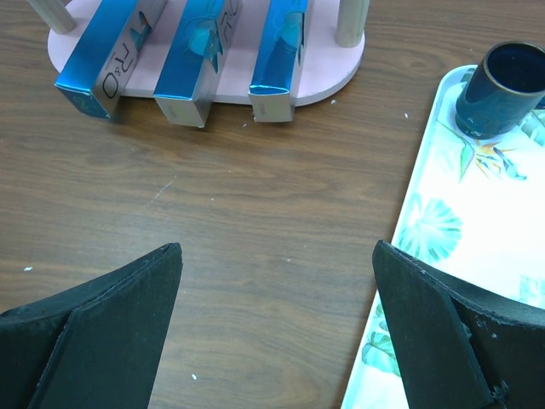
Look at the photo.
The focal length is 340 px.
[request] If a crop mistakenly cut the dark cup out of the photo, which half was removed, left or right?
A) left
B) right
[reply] B) right
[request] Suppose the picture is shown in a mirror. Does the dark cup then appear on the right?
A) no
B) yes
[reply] A) no
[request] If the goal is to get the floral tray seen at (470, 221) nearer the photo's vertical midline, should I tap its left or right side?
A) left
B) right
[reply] B) right
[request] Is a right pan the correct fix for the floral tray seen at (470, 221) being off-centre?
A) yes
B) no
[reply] A) yes
